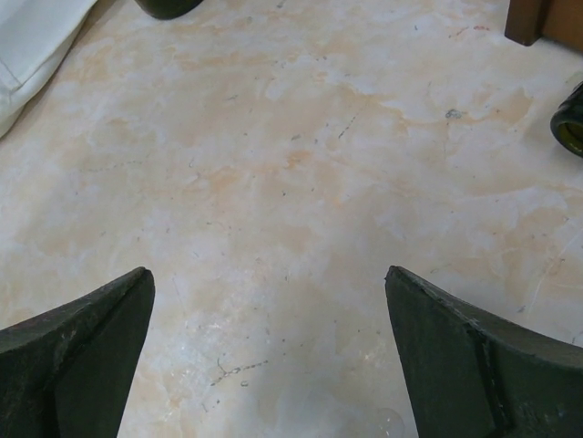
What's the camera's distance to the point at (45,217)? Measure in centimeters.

approximately 28.3 cm

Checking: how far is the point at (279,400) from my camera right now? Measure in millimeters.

approximately 182 mm

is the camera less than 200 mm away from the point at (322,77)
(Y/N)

N

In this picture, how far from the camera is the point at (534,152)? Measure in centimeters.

approximately 18.4 cm

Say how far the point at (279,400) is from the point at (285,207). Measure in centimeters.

approximately 9.7 cm

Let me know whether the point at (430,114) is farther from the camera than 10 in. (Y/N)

N

